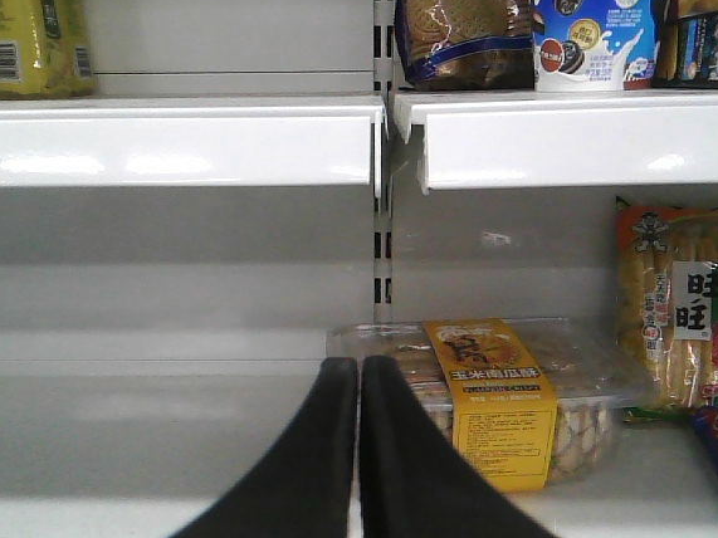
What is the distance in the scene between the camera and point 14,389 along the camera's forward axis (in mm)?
655

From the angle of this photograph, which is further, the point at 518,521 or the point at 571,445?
the point at 571,445

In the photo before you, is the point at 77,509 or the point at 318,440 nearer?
the point at 318,440

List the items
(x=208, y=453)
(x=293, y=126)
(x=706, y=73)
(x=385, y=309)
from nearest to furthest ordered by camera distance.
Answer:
1. (x=293, y=126)
2. (x=706, y=73)
3. (x=208, y=453)
4. (x=385, y=309)

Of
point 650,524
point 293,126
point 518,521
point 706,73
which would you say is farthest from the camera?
point 650,524

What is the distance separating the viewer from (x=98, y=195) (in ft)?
1.990

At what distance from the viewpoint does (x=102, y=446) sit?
0.551 m

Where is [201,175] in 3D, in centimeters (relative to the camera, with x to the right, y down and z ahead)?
(-7.1, -4.2, 27.9)

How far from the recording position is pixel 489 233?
0.615m

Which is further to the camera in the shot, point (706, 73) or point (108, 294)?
point (108, 294)

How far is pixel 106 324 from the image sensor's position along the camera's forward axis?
2.143 feet

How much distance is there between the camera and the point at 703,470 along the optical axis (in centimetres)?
49.7

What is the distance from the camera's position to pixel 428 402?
1.506 feet

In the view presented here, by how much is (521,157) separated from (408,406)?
18.3 centimetres

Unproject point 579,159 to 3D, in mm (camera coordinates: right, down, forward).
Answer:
(91, -46, 256)

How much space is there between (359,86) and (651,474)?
0.415m

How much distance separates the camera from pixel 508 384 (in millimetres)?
470

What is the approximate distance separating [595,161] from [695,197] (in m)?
0.401

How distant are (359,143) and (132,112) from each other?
0.103 metres

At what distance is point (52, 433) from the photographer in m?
0.575

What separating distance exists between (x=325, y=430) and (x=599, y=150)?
210mm

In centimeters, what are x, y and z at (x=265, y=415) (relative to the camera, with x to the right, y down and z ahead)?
(-8.7, 13.7, 58.6)

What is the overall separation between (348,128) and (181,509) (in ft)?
1.098
